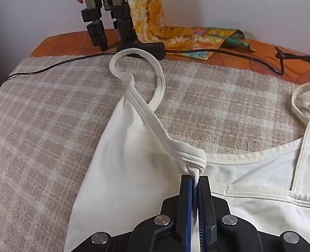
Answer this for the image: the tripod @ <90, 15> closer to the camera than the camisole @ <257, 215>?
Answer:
no
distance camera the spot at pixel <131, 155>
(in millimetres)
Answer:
166mm from the camera.
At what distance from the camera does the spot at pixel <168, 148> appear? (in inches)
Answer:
About 5.9in from the camera.
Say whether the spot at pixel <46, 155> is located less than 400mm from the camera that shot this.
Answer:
yes
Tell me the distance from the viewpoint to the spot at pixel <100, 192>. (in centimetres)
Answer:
Its depth is about 16.1cm.
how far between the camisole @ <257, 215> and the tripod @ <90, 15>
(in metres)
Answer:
I'd say 0.308m.
